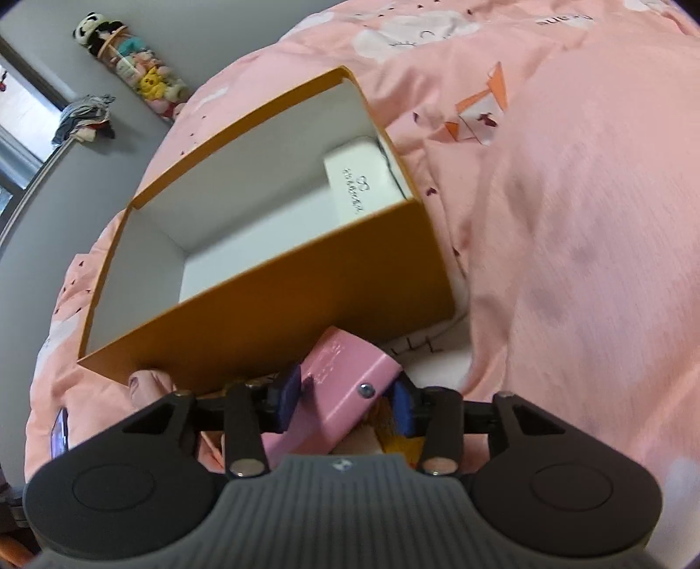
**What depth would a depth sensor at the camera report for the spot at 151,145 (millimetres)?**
1630 mm

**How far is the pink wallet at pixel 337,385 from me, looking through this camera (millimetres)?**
134 mm

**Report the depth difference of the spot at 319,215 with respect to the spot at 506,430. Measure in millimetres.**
262 mm

